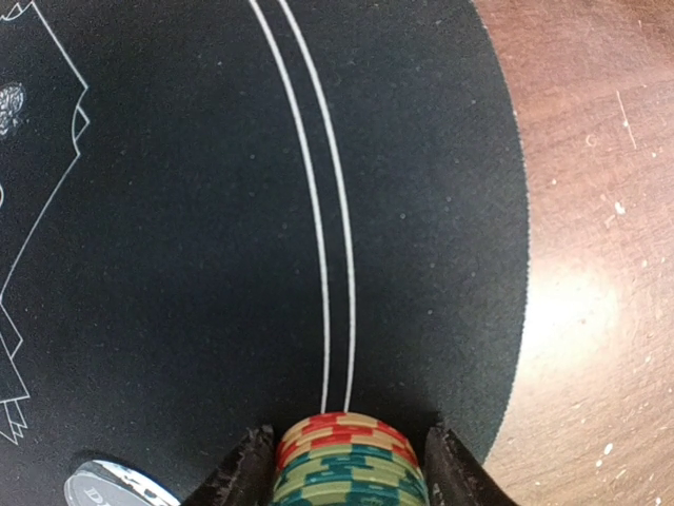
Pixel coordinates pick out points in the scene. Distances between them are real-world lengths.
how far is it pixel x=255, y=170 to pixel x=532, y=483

They're about 0.137 metres apart.

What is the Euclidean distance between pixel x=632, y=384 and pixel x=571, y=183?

I get 0.077 metres.

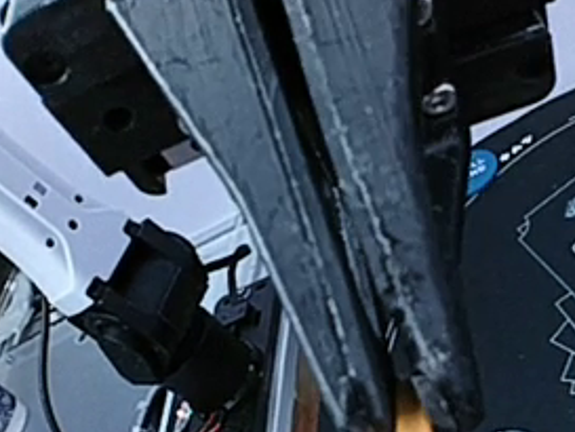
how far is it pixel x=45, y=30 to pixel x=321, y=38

They're about 0.051 metres apart.

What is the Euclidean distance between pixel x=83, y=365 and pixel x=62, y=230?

I get 0.338 metres.

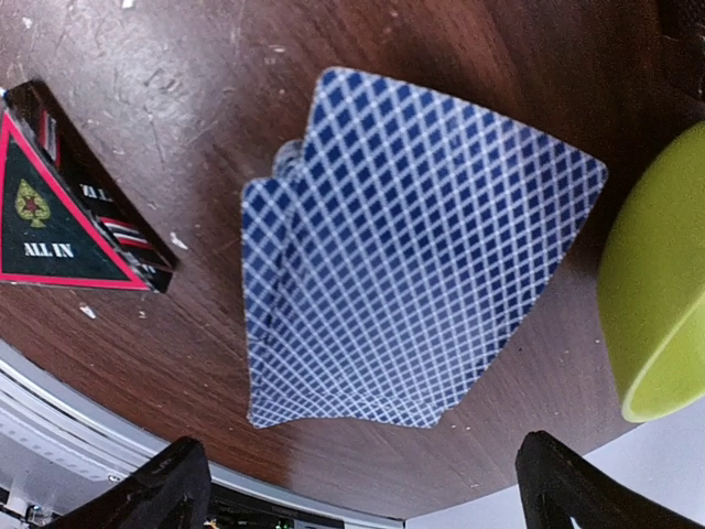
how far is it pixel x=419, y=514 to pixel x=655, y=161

They're about 0.417 metres apart.

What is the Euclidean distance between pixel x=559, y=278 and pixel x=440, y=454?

I get 0.155 metres.

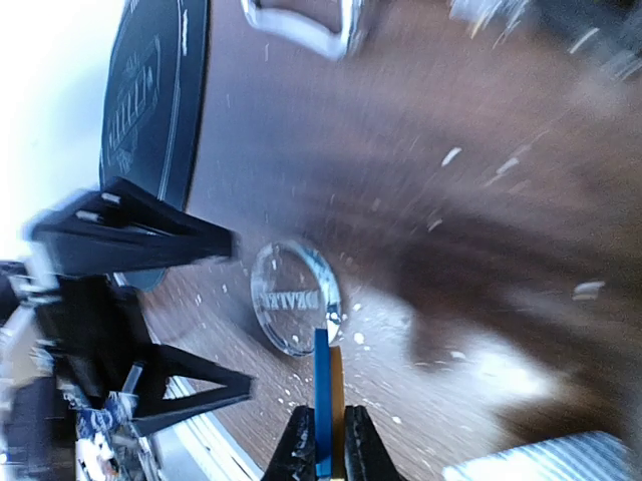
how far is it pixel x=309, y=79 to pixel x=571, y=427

They're about 0.194 metres apart.

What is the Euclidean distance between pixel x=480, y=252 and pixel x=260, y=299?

I get 0.140 metres.

